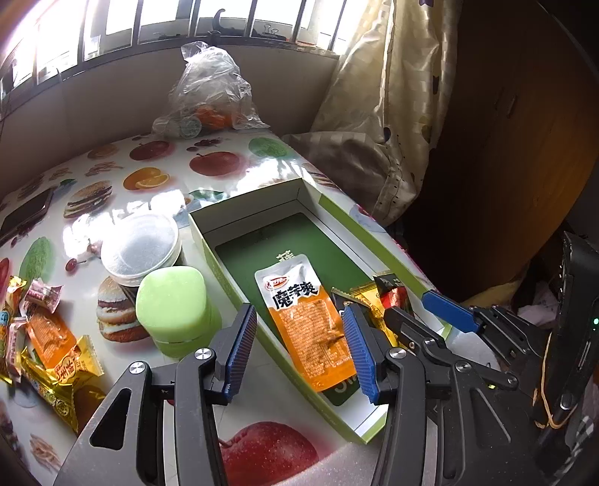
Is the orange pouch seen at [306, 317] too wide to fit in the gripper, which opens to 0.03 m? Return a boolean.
true
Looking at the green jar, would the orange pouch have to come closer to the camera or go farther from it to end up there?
closer
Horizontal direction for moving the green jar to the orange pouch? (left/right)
right
